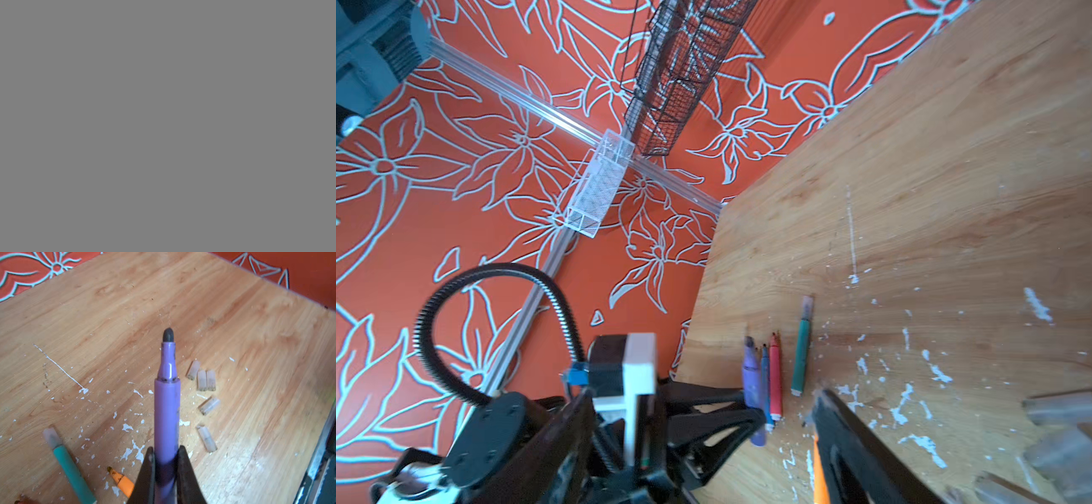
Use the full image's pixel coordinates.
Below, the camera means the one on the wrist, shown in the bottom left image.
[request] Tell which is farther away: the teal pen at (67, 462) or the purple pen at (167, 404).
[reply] the teal pen
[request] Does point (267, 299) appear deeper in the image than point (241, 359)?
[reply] yes
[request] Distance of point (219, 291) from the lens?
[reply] ~39.3 cm
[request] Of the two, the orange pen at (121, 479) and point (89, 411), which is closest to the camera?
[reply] the orange pen at (121, 479)
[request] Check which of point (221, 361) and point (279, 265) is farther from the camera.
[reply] point (279, 265)
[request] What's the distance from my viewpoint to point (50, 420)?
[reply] ~24.3 cm
